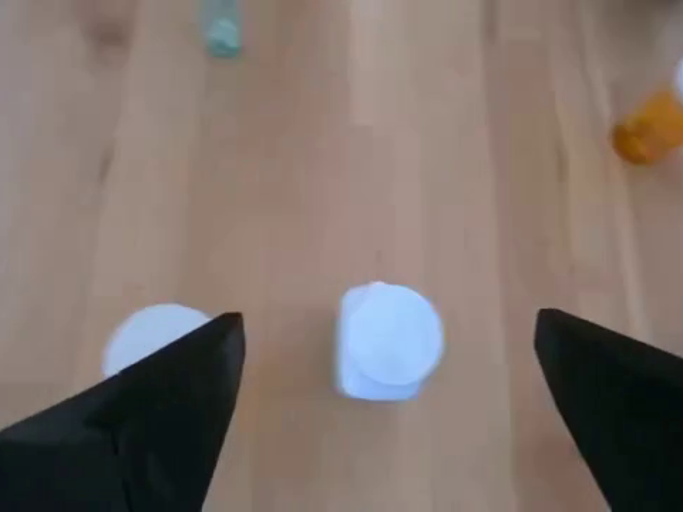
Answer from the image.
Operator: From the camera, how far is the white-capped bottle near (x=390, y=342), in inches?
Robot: 7.0 in
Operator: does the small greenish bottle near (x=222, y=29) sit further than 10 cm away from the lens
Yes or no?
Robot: yes
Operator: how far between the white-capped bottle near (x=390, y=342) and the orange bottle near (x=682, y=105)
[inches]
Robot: 8.9 in
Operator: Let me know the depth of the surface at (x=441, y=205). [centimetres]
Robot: 28.7 cm
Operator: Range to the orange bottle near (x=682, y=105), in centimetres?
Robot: 25.5 cm
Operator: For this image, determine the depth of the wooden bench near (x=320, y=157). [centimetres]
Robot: 28.8 cm
